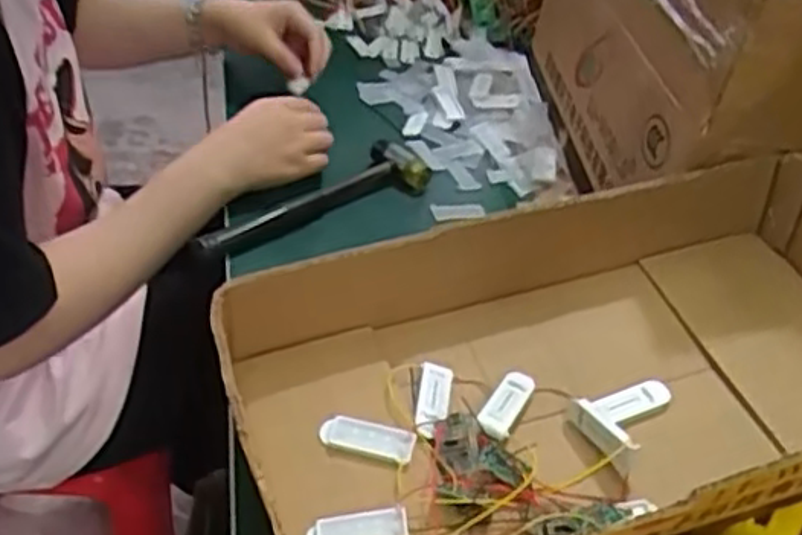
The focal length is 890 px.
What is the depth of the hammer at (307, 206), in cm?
76.5
